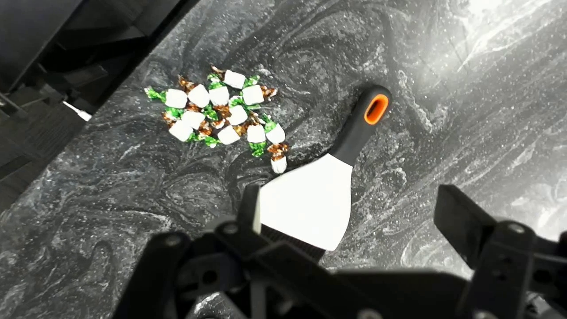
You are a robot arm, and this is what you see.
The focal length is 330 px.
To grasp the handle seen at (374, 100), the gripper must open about 1.3 inches.
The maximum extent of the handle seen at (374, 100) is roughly 3.9 inches.
